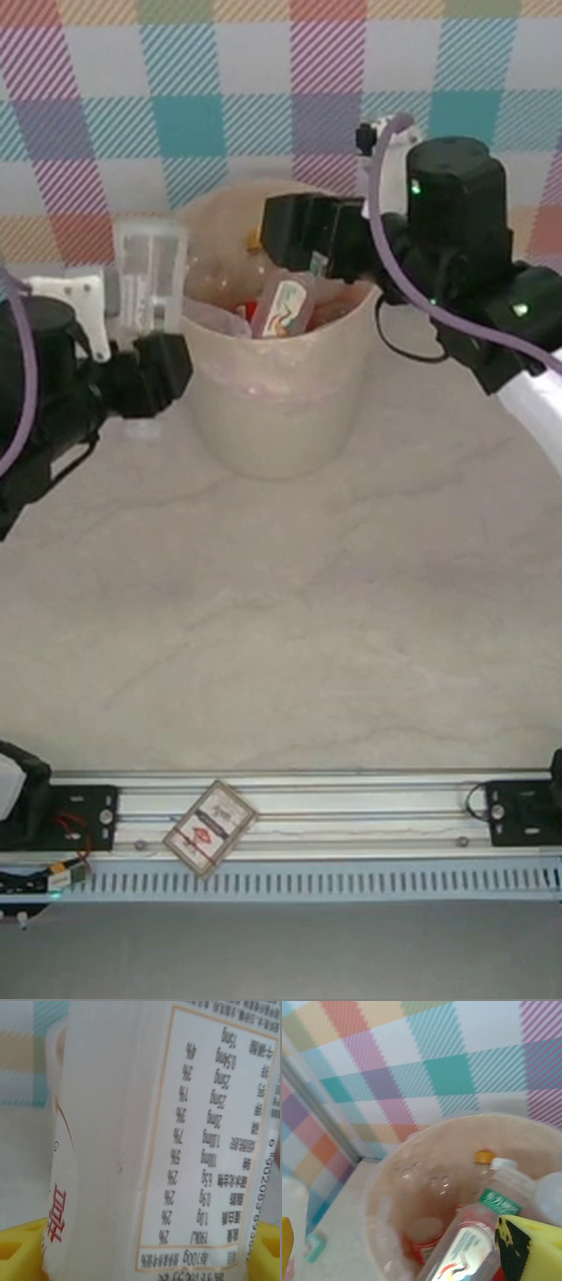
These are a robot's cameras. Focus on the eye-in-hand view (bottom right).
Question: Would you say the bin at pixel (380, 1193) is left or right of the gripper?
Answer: Left

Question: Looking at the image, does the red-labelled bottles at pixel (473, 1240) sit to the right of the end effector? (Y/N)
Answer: Y

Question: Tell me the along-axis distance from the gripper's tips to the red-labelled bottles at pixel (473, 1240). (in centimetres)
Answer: About 9.2 centimetres

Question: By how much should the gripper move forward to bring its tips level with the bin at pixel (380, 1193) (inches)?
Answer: About 7.8 inches

